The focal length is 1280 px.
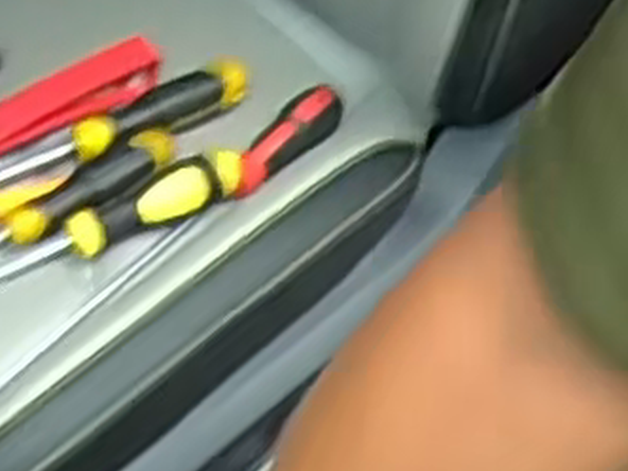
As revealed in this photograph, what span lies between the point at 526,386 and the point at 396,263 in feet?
1.418

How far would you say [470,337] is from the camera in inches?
14.51

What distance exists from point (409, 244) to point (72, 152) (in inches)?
8.68

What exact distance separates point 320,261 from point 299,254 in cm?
1.4

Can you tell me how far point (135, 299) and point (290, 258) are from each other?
0.095m

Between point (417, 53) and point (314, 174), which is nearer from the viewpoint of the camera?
point (314, 174)

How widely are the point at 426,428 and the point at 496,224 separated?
66 millimetres

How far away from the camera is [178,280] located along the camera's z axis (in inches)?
29.95

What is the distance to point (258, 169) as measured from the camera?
826 millimetres

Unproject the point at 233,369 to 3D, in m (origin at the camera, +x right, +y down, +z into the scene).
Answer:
(-0.048, 0.081, 0.776)

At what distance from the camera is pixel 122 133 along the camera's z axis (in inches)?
32.28

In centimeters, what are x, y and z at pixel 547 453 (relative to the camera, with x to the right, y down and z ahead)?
(6.9, 6.4, 37.7)

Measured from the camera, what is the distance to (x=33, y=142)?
2.652 feet

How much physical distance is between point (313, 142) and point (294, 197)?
0.084 meters

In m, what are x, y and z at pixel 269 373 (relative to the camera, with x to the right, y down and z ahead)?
(-0.027, 0.084, 0.783)

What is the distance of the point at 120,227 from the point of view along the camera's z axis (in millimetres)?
772

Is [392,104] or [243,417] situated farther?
[392,104]

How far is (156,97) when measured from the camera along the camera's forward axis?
0.834m

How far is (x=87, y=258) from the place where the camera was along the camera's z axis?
0.765 m

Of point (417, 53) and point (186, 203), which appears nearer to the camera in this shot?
point (186, 203)

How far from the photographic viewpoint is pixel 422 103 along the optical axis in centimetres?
88.8
